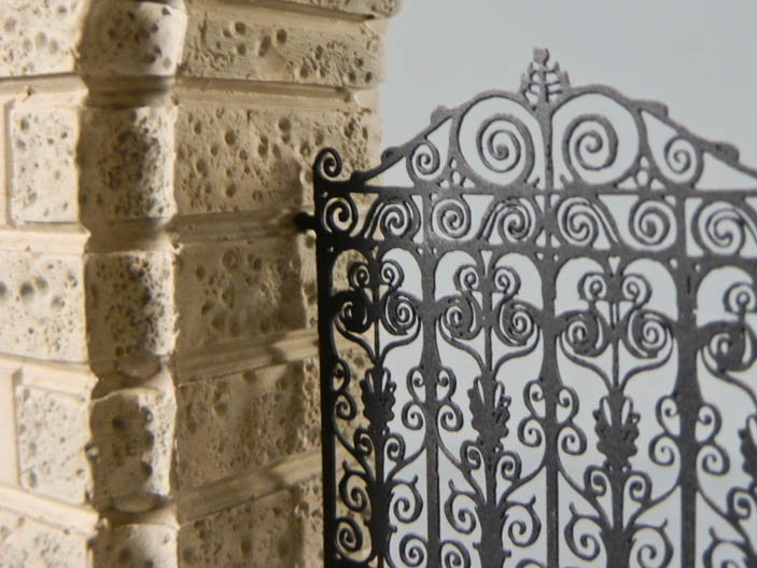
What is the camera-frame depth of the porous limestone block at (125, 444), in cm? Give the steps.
Edge pixels: (131, 388), (130, 514)
True span parallel to the image plane ≈ 3.3 cm
Span in pixels = √((131 - 130)² + (514 - 388)²) = 126 px
Focal length ≈ 1060 px
Distance from the camera = focal length × true span / span in pixels = 1060 × 3.3 / 126 = 27.8 cm
